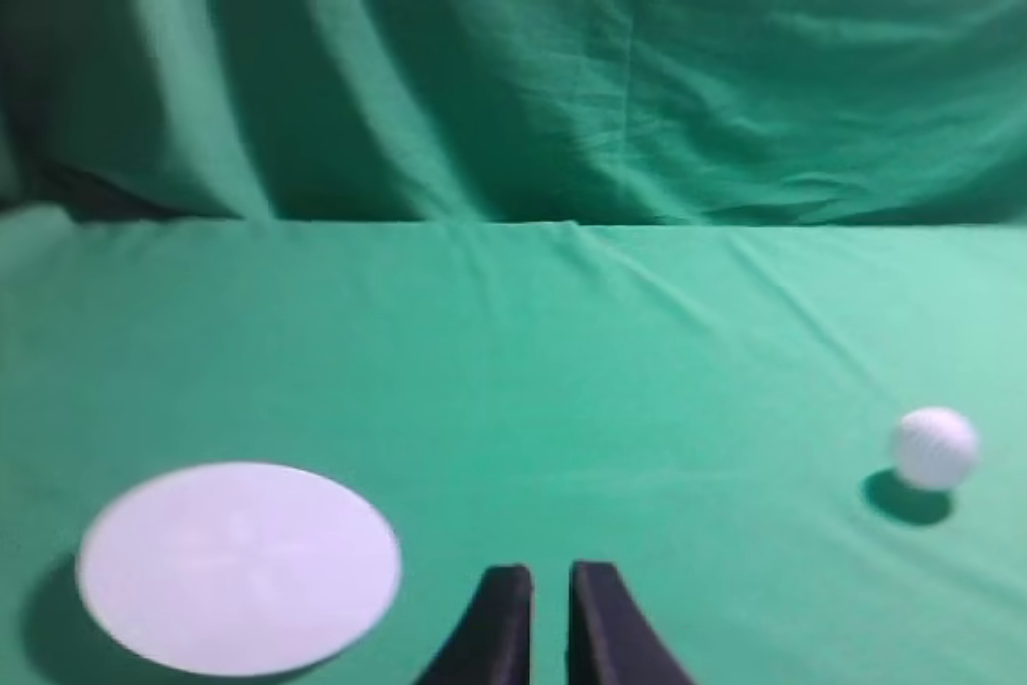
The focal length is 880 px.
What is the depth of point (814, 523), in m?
0.408
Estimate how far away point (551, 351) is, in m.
0.534
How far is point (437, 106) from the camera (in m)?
0.692
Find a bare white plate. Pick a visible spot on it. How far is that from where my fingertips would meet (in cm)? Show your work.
Where the fingertips would meet: at (557, 630), depth ≈ 12.0 cm
Bare white plate: at (238, 569), depth ≈ 34.2 cm
Ahead = object depth - fingertip depth = 34.2 - 12.0 = 22.2 cm
Right of the fingertips ≈ -11.9 cm
Down from the fingertips ≈ 3.5 cm
Total distance = √(ahead² + right² + down²) = √(22.2² + (-11.9)² + 3.5²) = 25.4 cm
